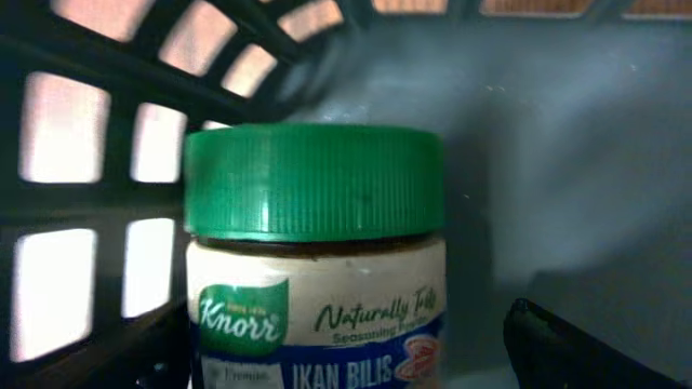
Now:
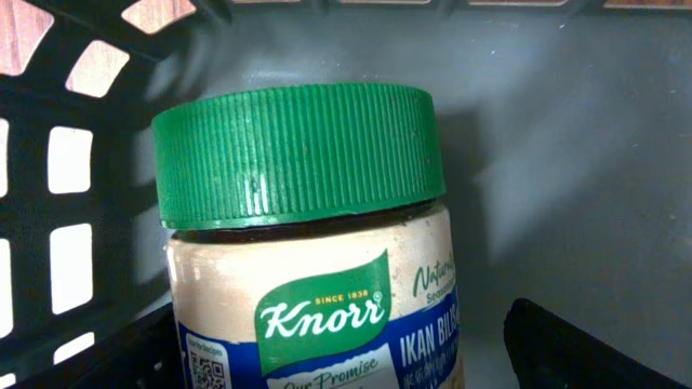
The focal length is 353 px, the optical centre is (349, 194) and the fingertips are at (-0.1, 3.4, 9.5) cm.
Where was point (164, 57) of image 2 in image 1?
[301, 62]
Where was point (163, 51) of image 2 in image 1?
[301, 56]
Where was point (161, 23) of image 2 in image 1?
[310, 32]
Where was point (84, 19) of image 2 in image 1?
[251, 26]
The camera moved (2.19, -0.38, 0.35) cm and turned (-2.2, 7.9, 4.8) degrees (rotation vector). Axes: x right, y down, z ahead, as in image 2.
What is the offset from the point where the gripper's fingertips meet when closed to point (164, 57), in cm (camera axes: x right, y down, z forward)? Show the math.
Same point in image 1: (301, 62)
Lens distortion: small
Without the rotation = (301, 62) rotated by (2.2, -7.9, -4.8) degrees = (237, 49)
Shift in x = 237 − 164 = 73 px
Pixels from centre = 237 − 349 = -112 px
Depth = (focal length × move right − pixels from centre × move ahead) / shift = (353 × 2.19 − (-112) × 0.35) / 73 = (773.07 − (-39.2)) / 73 = 812.27 / 73 = 11.1 cm
Right of the camera = (x − centre x) × depth / focal length = (164 − 349) × 11.1 / 353 = -5.8 cm
Down from the camera = (y − centre y) × depth / focal length = (57 − 194) × 11.1 / 353 = -4.3 cm
From the fingertips = (right, down, depth) − fingertips = (-5.8, -4.3, 11.1) − (-0.1, 3.4, 9.5) = (-5.7, -7.7, 1.6) cm
Is that point where the fingertips would close? no
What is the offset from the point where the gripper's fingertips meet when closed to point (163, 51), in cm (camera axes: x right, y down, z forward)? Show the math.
Same point in image 1: (301, 56)
Lens distortion: small
Without the rotation = (301, 56) rotated by (2.2, -7.9, -4.8) degrees = (236, 42)
Shift in x = 236 − 163 = 73 px
Pixels from centre = 236 − 349 = -113 px
Depth = (focal length × move right − pixels from centre × move ahead) / shift = (353 × 2.19 − (-113) × 0.35) / 73 = (773.07 − (-39.55)) / 73 = 812.62 / 73 = 11.1 cm
Right of the camera = (x − centre x) × depth / focal length = (163 − 349) × 11.1 / 353 = -5.8 cm
Down from the camera = (y − centre y) × depth / focal length = (51 − 194) × 11.1 / 353 = -4.5 cm
From the fingertips = (right, down, depth) − fingertips = (-5.8, -4.5, 11.1) − (-0.1, 3.4, 9.5) = (-5.7, -7.9, 1.6) cm
Is that point where the fingertips would close? no
